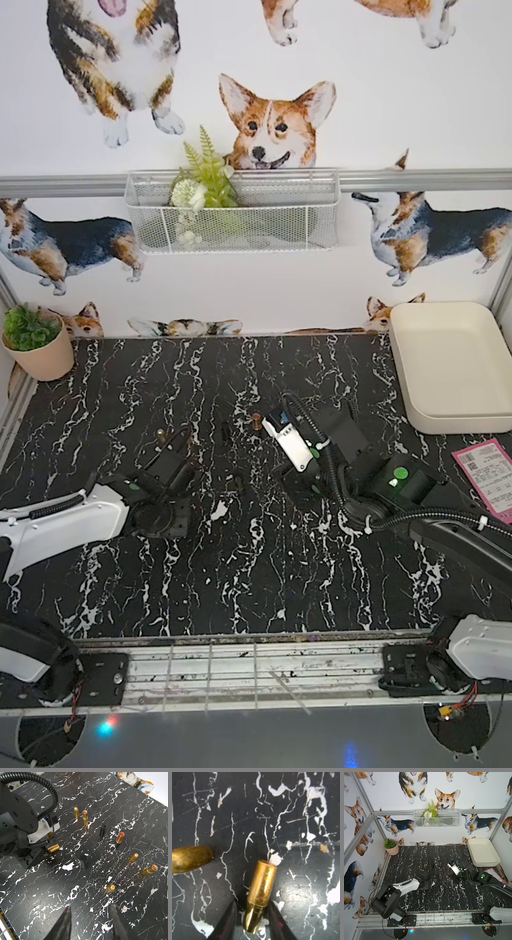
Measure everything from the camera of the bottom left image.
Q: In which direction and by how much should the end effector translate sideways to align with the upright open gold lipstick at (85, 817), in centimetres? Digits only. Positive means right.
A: -2.9
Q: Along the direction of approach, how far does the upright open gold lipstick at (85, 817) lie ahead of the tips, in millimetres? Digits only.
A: 311
